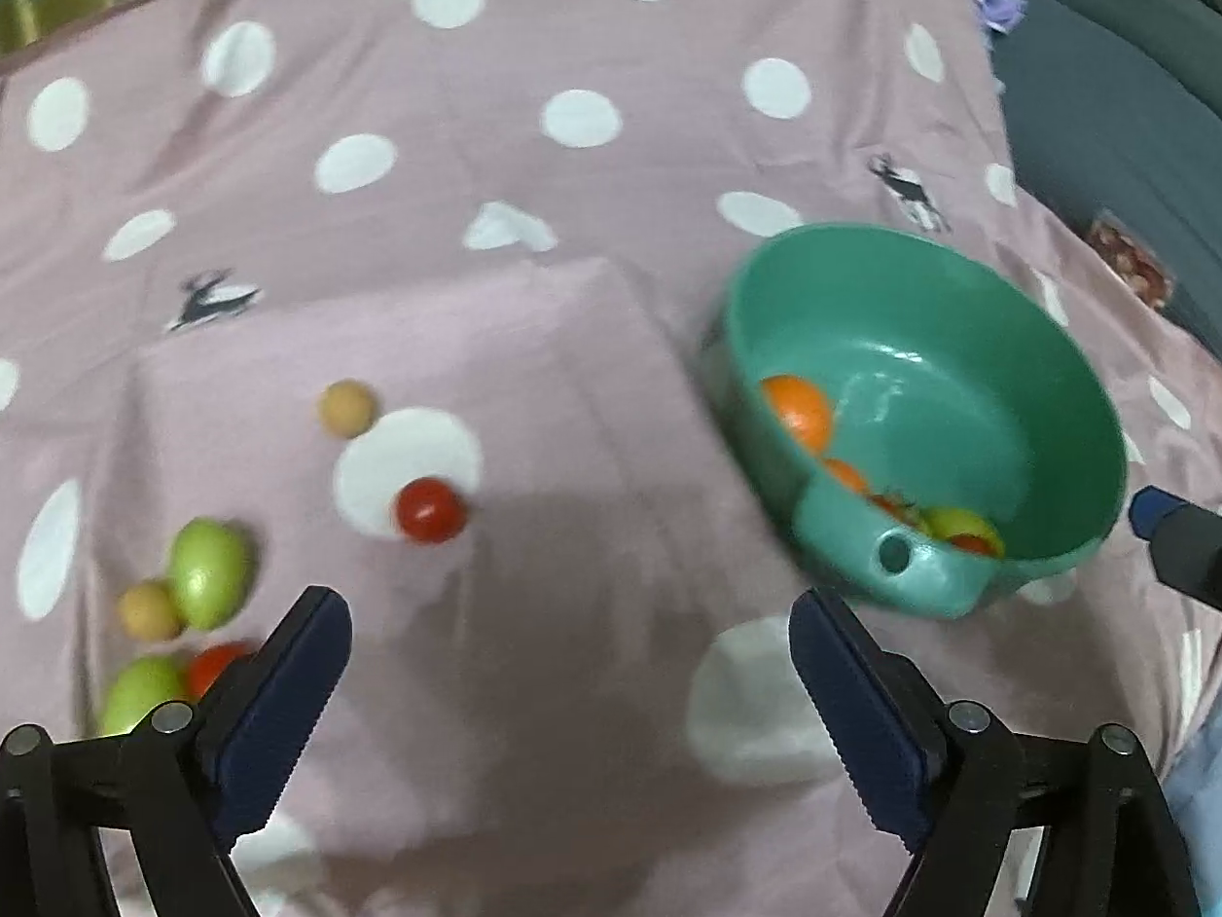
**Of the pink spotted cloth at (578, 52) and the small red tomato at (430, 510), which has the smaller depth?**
small red tomato

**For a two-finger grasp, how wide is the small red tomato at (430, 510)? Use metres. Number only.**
0.028

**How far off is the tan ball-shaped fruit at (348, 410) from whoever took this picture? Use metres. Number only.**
0.265

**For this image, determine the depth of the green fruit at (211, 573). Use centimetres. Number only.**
19.8

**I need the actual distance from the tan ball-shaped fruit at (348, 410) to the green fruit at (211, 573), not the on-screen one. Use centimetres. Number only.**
10.0

